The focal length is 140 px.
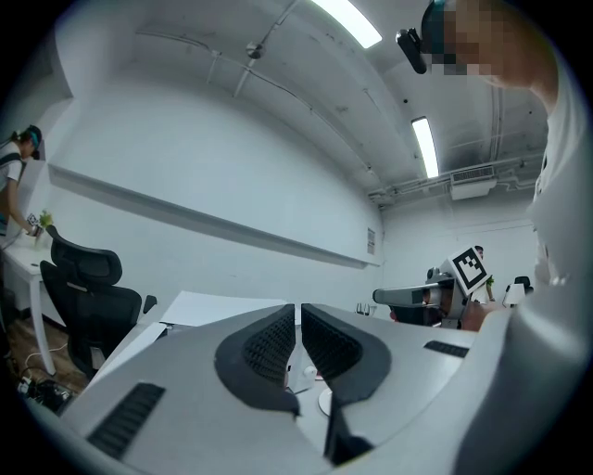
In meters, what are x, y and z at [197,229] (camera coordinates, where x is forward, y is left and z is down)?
(1.139, 0.902, -0.072)

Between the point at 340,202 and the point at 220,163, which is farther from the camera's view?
the point at 340,202

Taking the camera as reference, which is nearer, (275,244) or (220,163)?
(220,163)

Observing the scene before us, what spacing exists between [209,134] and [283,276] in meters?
1.76

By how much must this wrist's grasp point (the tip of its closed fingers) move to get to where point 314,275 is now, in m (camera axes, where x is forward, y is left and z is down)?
(1.847, -0.260, 0.486)

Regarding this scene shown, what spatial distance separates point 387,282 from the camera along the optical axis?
2.91m

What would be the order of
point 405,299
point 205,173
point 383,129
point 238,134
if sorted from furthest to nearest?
1. point 383,129
2. point 238,134
3. point 205,173
4. point 405,299

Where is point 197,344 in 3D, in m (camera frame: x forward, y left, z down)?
(0.053, 0.051, 0.056)

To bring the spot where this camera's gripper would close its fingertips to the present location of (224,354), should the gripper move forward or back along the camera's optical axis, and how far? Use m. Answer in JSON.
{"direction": "back", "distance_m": 0.059}

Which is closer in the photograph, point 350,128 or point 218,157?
point 218,157

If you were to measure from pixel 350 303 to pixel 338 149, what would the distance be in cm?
278.4

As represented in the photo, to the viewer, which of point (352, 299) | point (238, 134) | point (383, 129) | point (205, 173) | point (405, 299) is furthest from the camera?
point (352, 299)

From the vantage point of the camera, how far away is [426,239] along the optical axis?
2404 millimetres

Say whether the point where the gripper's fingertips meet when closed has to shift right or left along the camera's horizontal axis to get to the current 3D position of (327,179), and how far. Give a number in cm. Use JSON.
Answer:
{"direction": "right", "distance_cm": 50.0}

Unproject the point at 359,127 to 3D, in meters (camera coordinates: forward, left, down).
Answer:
(1.731, -0.975, -1.698)

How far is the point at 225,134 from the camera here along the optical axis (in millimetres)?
1196

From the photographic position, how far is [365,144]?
1.99m

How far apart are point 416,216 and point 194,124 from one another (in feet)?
13.97

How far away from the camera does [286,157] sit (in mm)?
1667

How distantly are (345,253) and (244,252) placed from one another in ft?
5.14

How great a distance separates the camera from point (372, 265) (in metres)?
3.03

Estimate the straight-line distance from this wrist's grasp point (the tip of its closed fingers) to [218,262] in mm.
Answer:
1358

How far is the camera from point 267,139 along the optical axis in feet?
4.96

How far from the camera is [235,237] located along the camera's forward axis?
4.457 feet

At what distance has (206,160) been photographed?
108.1 cm

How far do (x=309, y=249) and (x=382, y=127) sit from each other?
2.20 meters

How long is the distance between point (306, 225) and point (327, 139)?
1.46 meters
